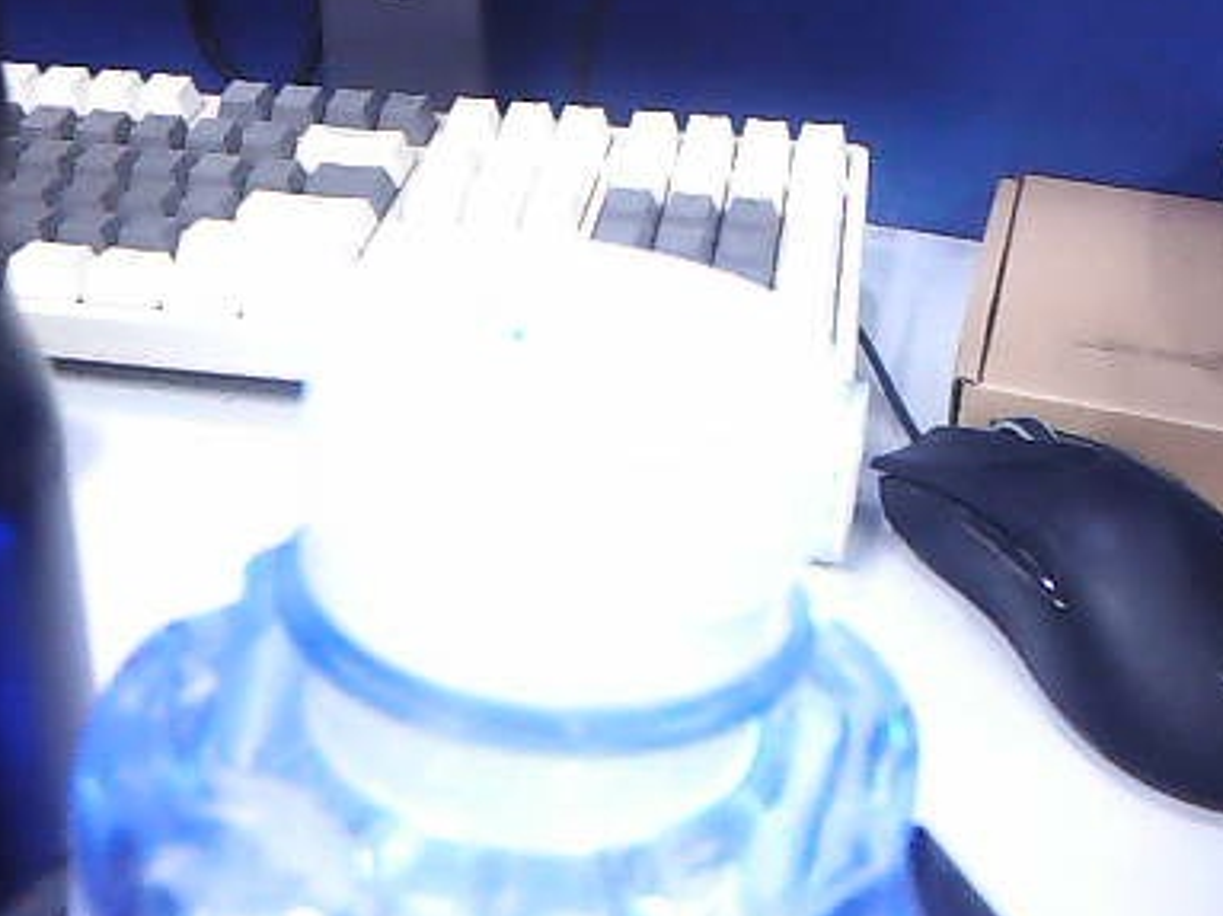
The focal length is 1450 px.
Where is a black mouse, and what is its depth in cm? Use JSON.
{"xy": [1144, 611], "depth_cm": 30.7}
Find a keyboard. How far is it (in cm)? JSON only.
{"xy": [186, 221], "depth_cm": 44.0}
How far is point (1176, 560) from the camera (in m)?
0.314
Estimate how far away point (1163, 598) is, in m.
0.308
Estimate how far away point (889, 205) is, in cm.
56.7
